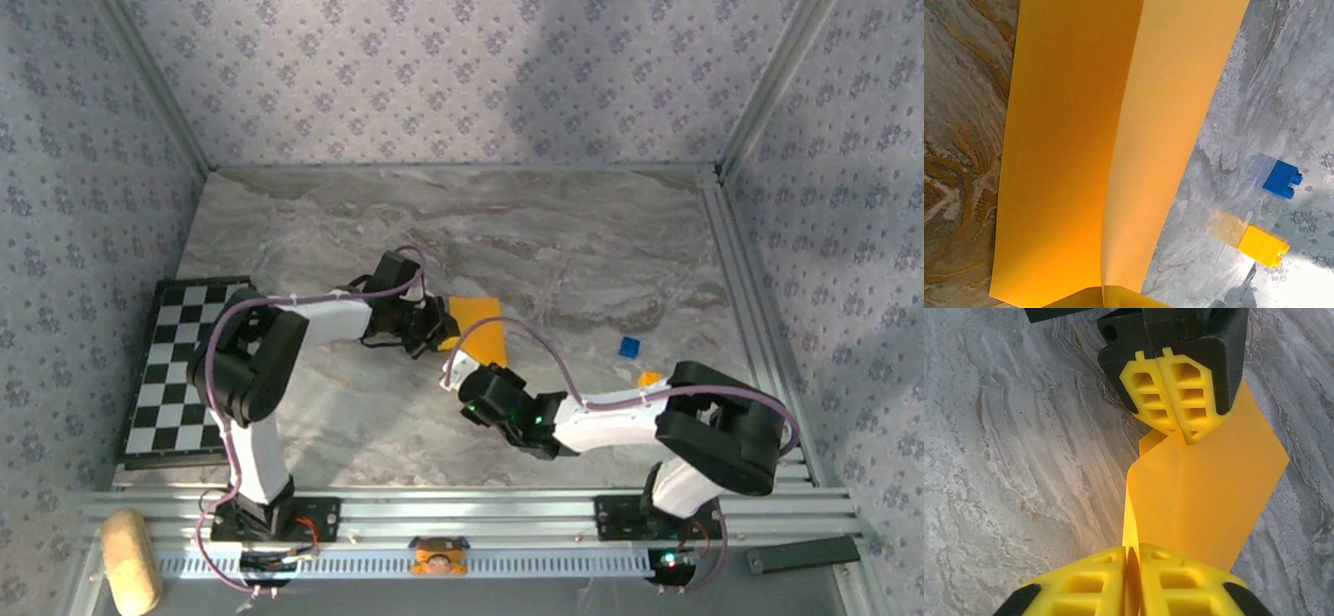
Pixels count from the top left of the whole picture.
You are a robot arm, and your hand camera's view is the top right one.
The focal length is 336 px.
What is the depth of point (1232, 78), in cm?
15.9
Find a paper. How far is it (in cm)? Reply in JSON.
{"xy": [1093, 127], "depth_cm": 7.6}
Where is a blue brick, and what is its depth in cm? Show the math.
Position in the image: (1280, 178)
Edges: (1275, 194), (1291, 166)
Apparent size = sqrt((1291 - 1275)**2 + (194 - 166)**2) = 32 px
True size ~ 3.2 cm
Distance from the camera = focal length * true size / apparent size = 336 * 3.2 / 32 = 33.6 cm
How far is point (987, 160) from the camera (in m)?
0.078
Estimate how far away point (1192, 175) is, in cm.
17.7
